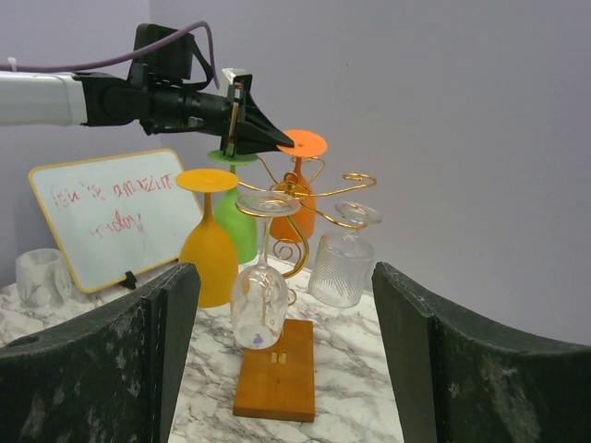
[request] From the camera, how far is pixel 215,164 in inches?
[reply] 39.0 inches
[request] how far away is pixel 350,344 from the camera in this shot
(in inches)
[reply] 27.4 inches
[request] Check: pixel 202,107 nearer than 11 inches to camera? (Y/N)
[reply] N
[request] What is the distance between the camera and pixel 123,367 in inches?
[reply] 3.4 inches
[request] Seen from the camera, which is farther off, pixel 54,120 or pixel 288,144?
[reply] pixel 288,144
[request] Work out how far pixel 452,353 is from the camera's viewpoint. (in inches)
[reply] 2.8 inches
[request] What's the as-the-crow-flies distance from pixel 288,144 to pixel 215,164 in inches?
[reply] 20.8 inches
[request] I'm wondering how far pixel 202,107 is from pixel 452,353. (in inches)
[reply] 19.1 inches
